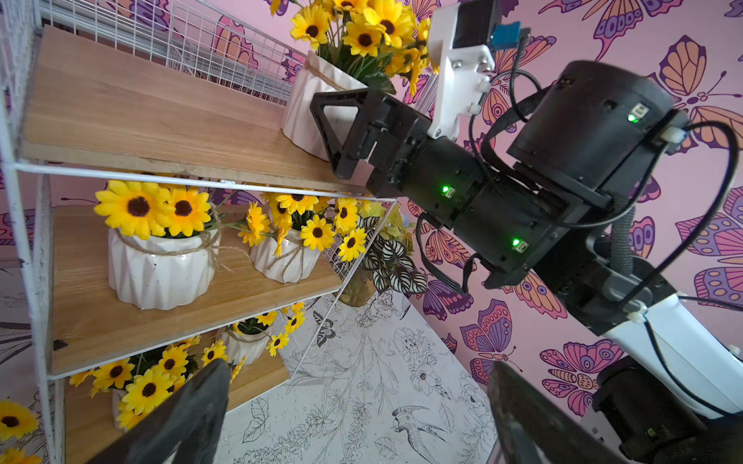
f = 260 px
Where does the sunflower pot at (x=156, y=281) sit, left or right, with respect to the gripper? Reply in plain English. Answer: To grasp the sunflower pot at (x=156, y=281), the jaws have to slide left.
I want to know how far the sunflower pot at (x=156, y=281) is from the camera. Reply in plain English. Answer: By my estimate, the sunflower pot at (x=156, y=281) is 22.4 cm from the camera.
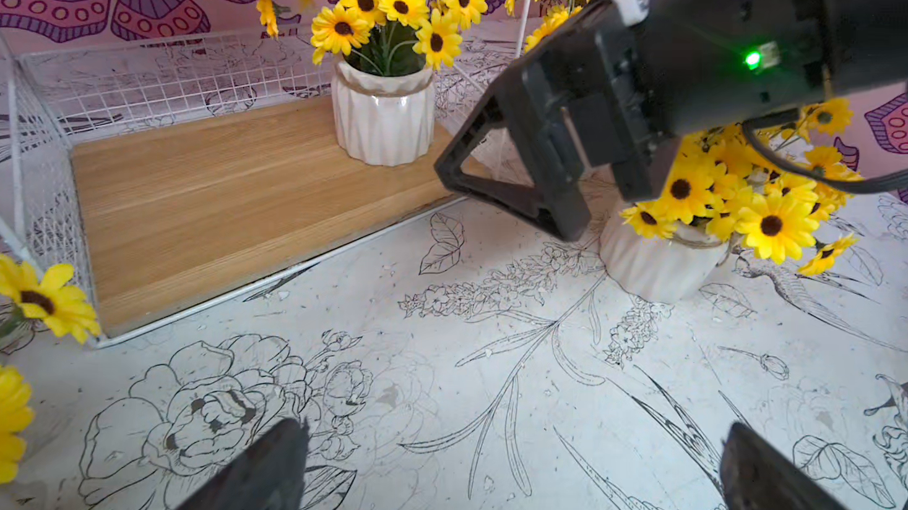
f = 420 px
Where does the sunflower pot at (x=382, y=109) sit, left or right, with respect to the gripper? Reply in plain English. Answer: To grasp the sunflower pot at (x=382, y=109), the jaws have to slide left.
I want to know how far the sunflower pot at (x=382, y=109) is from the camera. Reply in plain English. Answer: By my estimate, the sunflower pot at (x=382, y=109) is 34.4 cm from the camera.
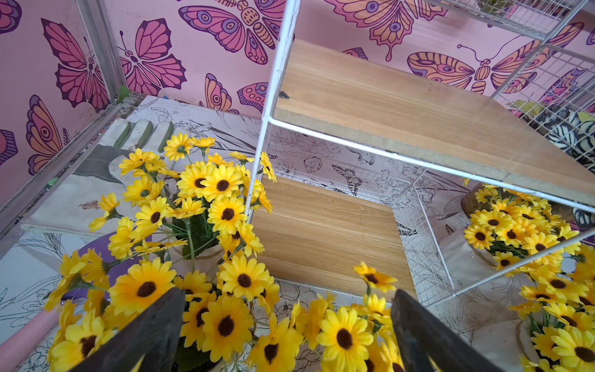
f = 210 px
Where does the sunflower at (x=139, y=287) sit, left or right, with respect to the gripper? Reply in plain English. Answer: To grasp the sunflower at (x=139, y=287), the jaws have to slide left.
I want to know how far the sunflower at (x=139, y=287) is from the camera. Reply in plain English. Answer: By my estimate, the sunflower at (x=139, y=287) is 14.2 cm from the camera.
